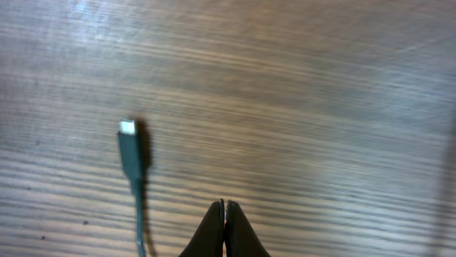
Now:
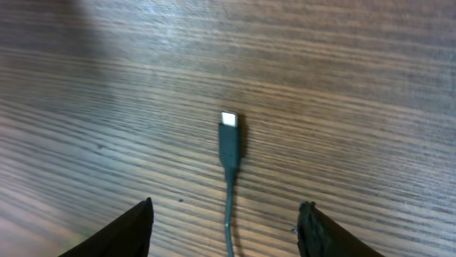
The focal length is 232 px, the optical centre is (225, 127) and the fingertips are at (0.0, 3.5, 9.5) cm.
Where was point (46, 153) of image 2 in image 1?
out of view
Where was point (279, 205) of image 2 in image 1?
[190, 214]
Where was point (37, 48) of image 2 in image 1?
out of view
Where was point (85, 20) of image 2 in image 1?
out of view
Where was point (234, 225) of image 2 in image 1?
[148, 241]
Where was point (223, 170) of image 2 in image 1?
[128, 183]
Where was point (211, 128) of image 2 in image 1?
[110, 140]
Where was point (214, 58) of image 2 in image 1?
[102, 65]
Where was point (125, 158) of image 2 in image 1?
[11, 181]
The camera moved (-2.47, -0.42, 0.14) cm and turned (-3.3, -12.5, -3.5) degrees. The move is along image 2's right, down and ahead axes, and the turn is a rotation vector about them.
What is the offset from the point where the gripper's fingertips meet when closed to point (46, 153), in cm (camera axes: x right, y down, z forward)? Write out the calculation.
In image 1: out of view, so can't triangulate
Depth by eye ~ 17.0 cm
Right of the camera ~ -13.3 cm
Down from the camera ~ 1.9 cm
Offset = (right, down, depth) - fingertips = (-13.3, 1.9, 17.0) - (0.0, 3.5, 9.5) = (-13.3, -1.6, 7.5) cm
Between the fingers? no
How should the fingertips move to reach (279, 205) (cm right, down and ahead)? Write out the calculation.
In image 1: (190, 214)
Lens distortion: small
Corrected for the turn = (190, 214) rotated by (3.3, 12.5, 3.5) degrees = (236, 197)
Parallax in x = 236 - 279 = -43 px
Pixels from centre = 236 - 225 = 11 px
Depth = (focal length * move right - pixels from centre * move ahead) / parallax = (232 * (-2.47) - 11 * 0.14) / (-43) = (-573.04 - 1.54) / (-43) = -574.58 / (-43) = 13.4 cm
Right of the camera = (x - centre x) * depth / focal length = (279 - 225) * 13.4 / 232 = 3.1 cm
Down from the camera = (y - centre y) * depth / focal length = (205 - 127) * 13.4 / 232 = 4.5 cm
Offset = (right, down, depth) - fingertips = (3.1, 4.5, 13.4) - (0.0, 3.5, 9.5) = (3.1, 1.0, 3.9) cm
Between the fingers? no
